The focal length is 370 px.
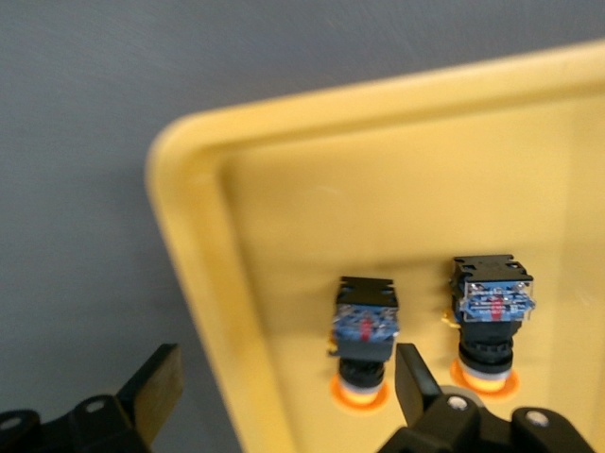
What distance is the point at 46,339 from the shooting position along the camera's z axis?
0.936ft

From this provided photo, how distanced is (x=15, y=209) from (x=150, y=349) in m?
0.134

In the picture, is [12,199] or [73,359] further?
[73,359]

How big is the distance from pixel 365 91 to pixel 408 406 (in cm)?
12.6

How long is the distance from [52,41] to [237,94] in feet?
0.342

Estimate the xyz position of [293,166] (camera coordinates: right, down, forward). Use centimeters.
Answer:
(-0.6, -3.4, 20.2)

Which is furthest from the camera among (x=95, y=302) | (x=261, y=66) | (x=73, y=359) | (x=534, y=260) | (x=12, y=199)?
(x=73, y=359)

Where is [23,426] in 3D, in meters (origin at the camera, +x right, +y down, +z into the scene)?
(-0.076, 0.054, 0.098)

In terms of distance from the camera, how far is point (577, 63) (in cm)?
14.6

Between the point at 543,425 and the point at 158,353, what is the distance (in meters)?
0.127

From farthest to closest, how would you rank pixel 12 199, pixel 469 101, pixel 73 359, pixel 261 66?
pixel 73 359
pixel 12 199
pixel 261 66
pixel 469 101

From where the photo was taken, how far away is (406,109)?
6.31 inches

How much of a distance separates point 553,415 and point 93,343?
11.72 inches

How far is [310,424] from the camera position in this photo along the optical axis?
280mm

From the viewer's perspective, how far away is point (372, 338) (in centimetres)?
20.3

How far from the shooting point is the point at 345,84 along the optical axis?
184 mm

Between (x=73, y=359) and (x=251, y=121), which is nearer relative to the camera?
(x=251, y=121)

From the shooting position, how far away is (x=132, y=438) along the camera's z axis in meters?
0.087

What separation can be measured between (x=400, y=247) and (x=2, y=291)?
290 mm

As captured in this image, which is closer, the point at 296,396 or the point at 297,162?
the point at 297,162

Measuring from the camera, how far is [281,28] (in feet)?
0.584

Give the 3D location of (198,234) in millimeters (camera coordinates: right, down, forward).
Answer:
(-58, 4, 199)

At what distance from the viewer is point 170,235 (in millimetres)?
195
